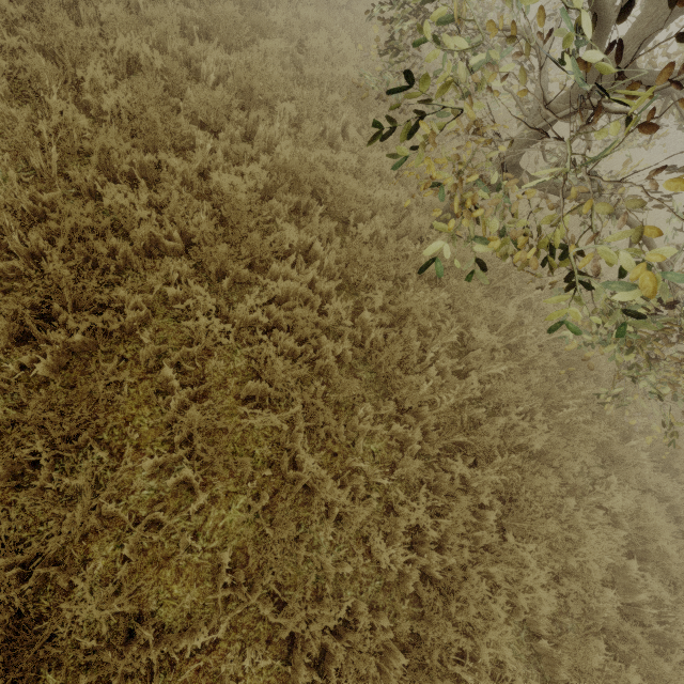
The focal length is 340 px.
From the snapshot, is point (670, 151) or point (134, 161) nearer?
point (134, 161)

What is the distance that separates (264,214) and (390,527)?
413cm

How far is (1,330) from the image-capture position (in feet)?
10.0

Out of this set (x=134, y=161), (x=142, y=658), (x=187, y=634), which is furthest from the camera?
(x=134, y=161)

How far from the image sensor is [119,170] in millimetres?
4281

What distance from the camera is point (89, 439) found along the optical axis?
10.3ft

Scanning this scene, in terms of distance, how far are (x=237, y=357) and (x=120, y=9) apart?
233 inches

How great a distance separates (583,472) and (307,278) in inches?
207

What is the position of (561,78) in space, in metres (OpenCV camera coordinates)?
(3.63, -4.36, 5.66)

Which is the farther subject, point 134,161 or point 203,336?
point 134,161

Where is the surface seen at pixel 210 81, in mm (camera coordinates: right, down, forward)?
(-2204, -4346, 5711)

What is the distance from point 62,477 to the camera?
2863mm

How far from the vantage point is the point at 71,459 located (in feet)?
10.0

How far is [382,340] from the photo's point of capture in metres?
4.14

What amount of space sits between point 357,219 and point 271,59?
3.77m

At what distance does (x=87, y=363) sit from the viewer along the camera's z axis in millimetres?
3436

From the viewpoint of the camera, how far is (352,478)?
387 cm

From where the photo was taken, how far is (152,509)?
10.3ft

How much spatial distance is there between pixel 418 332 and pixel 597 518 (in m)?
3.54

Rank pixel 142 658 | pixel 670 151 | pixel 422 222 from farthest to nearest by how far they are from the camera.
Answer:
pixel 670 151
pixel 422 222
pixel 142 658

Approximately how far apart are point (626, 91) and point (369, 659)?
13.1 ft

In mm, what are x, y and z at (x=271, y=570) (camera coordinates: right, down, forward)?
(-630, 2052, 3076)

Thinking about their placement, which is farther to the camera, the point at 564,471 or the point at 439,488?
the point at 564,471
